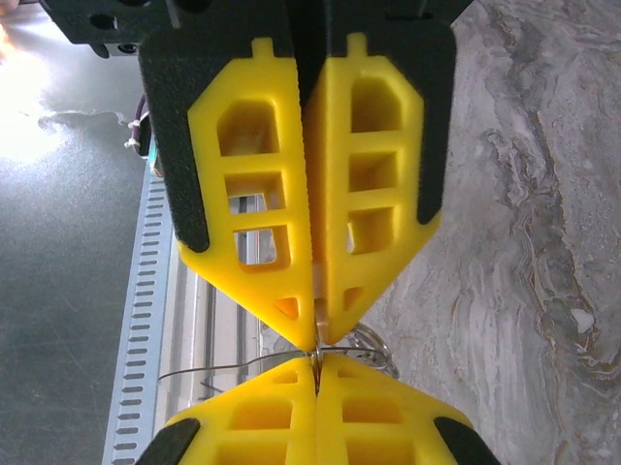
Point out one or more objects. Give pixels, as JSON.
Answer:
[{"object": "keyring", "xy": [374, 351]}]

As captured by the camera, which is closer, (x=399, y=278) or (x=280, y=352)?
(x=280, y=352)

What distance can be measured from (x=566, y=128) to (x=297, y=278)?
18.98 inches

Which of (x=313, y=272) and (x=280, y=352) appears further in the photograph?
(x=280, y=352)

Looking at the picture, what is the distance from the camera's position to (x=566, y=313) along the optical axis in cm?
34.0

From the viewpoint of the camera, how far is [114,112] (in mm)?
476

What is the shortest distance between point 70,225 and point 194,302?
0.567ft

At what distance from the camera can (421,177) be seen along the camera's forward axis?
3.03 inches

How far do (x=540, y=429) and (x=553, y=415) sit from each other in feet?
0.054

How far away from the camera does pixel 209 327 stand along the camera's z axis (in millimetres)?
350

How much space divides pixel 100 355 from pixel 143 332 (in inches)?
1.64

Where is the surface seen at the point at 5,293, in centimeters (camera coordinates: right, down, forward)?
(-30.5, 6.0, 37.3)

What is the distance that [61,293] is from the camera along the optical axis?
372 millimetres

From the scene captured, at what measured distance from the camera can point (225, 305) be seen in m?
0.359

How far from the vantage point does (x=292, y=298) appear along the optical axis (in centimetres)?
8.2

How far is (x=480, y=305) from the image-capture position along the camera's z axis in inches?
13.65

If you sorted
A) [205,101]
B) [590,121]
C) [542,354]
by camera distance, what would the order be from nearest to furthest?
1. [205,101]
2. [542,354]
3. [590,121]

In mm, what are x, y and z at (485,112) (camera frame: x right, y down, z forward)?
(208, -144, 450)
